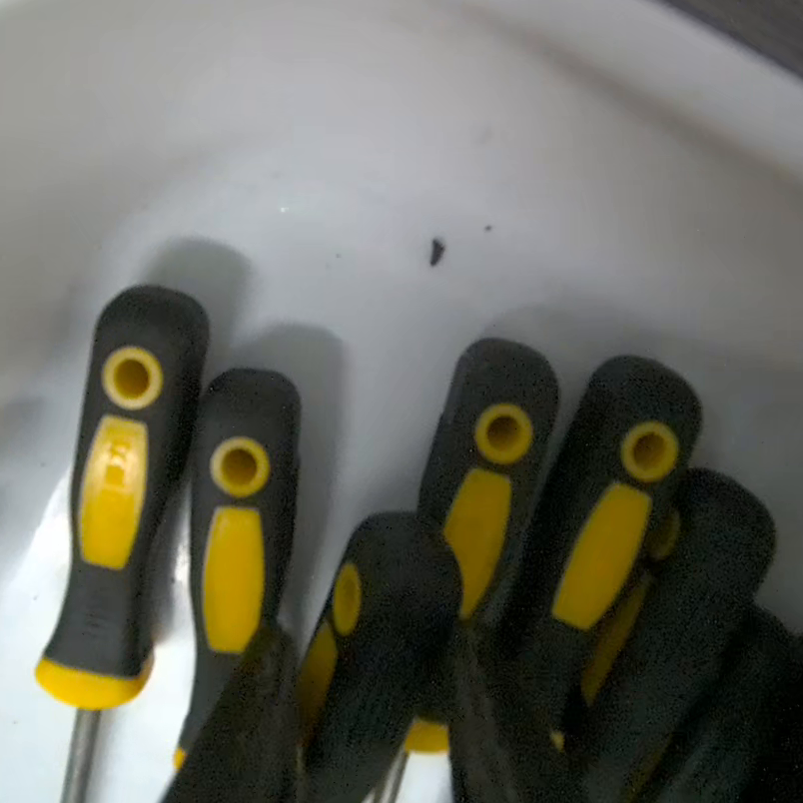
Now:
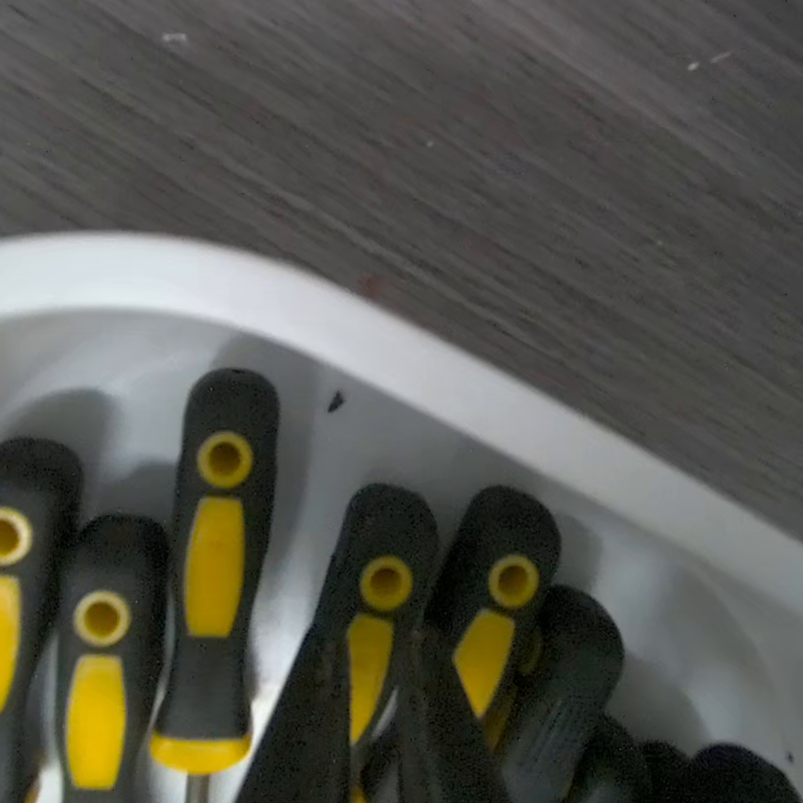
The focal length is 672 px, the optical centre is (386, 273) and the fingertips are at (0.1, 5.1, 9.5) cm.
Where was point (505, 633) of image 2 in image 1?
[640, 510]
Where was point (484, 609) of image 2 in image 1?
[616, 482]
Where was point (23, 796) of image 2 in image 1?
[139, 664]
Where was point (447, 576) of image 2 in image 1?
[571, 446]
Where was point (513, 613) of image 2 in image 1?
[649, 488]
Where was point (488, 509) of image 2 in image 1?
[618, 376]
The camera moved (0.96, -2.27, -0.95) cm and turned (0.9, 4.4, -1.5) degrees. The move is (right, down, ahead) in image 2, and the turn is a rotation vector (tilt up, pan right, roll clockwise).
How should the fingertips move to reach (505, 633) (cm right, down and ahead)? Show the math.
Same point in image 1: (640, 510)
Lens distortion: small
Corrected for the turn = (640, 510) rotated by (-0.9, -4.4, 1.5) degrees = (578, 522)
Parallax in y = 522 - 633 = -111 px
Pixels from centre = 522 - 273 = 249 px
Depth = (focal length * move down - pixels from centre * move ahead) / parallax = (672 * (-2.27) - 249 * (-0.95)) / (-111) = (-1525.44 - (-236.55)) / (-111) = -1288.89 / (-111) = 11.6 cm
Right of the camera: about 2.1 cm
Down from the camera: about 5.8 cm
From the fingertips = (right, down, depth) - fingertips = (2.1, 5.8, 11.6) - (0.1, 5.1, 9.5) = (2.0, 0.7, 2.1) cm
Between the fingers? no
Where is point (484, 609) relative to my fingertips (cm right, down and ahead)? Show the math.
Same point in image 1: (616, 482)
Lens distortion: small
Corrected for the turn = (616, 482) rotated by (-0.9, -4.4, 1.5) degrees = (555, 494)
Parallax in y = 494 - 609 = -115 px
Pixels from centre = 494 - 273 = 221 px
Depth = (focal length * move down - pixels from centre * move ahead) / parallax = (672 * (-2.27) - 221 * (-0.95)) / (-115) = (-1525.44 - (-209.95)) / (-115) = -1315.49 / (-115) = 11.4 cm
Right of the camera: about 1.7 cm
Down from the camera: about 5.4 cm
From the fingertips = (right, down, depth) - fingertips = (1.7, 5.4, 11.4) - (0.1, 5.1, 9.5) = (1.6, 0.3, 1.9) cm
Between the fingers? no
